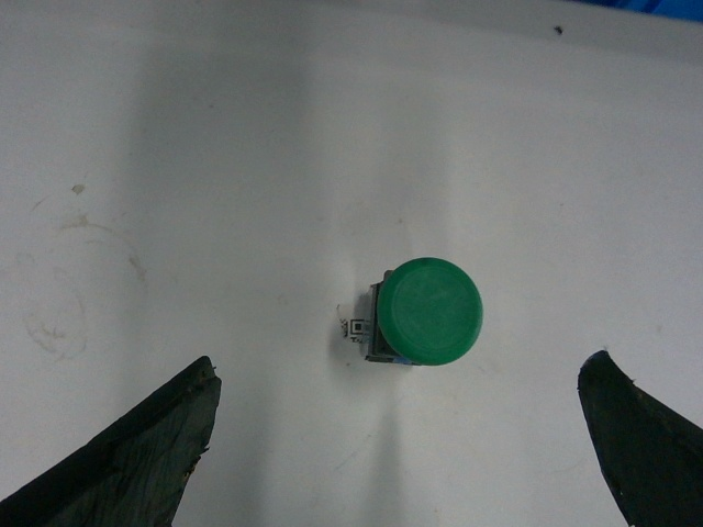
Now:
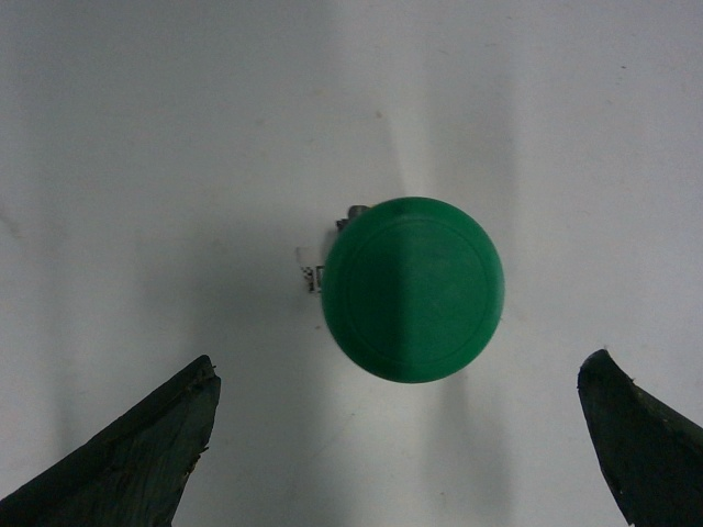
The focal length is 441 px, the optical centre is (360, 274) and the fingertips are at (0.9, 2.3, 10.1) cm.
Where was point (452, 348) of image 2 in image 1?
[453, 341]
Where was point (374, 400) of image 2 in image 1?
[387, 425]
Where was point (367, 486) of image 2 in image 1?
[376, 499]
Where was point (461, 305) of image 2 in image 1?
[458, 318]
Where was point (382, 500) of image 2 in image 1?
[388, 512]
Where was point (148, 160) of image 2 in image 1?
[241, 236]
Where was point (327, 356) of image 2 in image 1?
[353, 387]
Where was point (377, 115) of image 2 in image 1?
[399, 221]
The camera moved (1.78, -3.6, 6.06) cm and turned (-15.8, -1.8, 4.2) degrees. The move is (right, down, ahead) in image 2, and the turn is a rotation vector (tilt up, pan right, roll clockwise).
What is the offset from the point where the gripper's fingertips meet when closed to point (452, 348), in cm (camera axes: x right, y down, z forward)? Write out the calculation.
Same point in image 1: (453, 341)
Lens distortion: small
Without the rotation = (453, 341) rotated by (15.8, 1.8, -4.2) degrees = (468, 211)
Disparity in y = 211 − 348 = -137 px
Pixels from centre = 211 − 274 = -63 px
Depth = (focal length × move down − pixels from centre × move ahead) / disparity = (441 × (-3.6) − (-63) × 6.06) / (-137) = (-1587.6 − (-381.78)) / (-137) = -1205.82 / (-137) = 8.8 cm
Right of the camera = (x − centre x) × depth / focal length = (452 − 360) × 8.8 / 441 = 1.8 cm
Down from the camera = (y − centre y) × depth / focal length = (348 − 274) × 8.8 / 441 = 1.5 cm
Offset = (right, down, depth) − fingertips = (1.8, 1.5, 8.8) − (0.9, 2.3, 10.1) = (0.9, -0.8, -1.3) cm
Between the fingers? maybe
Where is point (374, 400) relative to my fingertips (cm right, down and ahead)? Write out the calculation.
Same point in image 1: (387, 425)
Lens distortion: small
Without the rotation = (387, 425) rotated by (15.8, 1.8, -4.2) degrees = (405, 295)
Disparity in y = 295 − 400 = -105 px
Pixels from centre = 295 − 274 = 21 px
Depth = (focal length × move down − pixels from centre × move ahead) / disparity = (441 × (-3.6) − 21 × 6.06) / (-105) = (-1587.6 − 127.26) / (-105) = -1714.86 / (-105) = 16.3 cm
Right of the camera = (x − centre x) × depth / focal length = (374 − 360) × 16.3 / 441 = 0.5 cm
Down from the camera = (y − centre y) × depth / focal length = (400 − 274) × 16.3 / 441 = 4.7 cm
Offset = (right, down, depth) − fingertips = (0.5, 4.7, 16.3) − (0.9, 2.3, 10.1) = (-0.4, 2.4, 6.2) cm
Between the fingers? no
